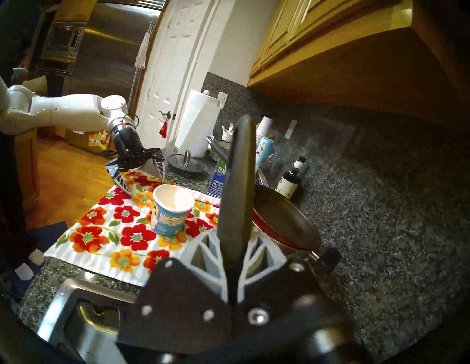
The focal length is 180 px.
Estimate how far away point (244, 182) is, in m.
0.109
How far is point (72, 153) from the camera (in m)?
2.019
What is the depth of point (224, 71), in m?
1.287
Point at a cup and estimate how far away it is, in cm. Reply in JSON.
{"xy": [173, 202], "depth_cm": 39.4}
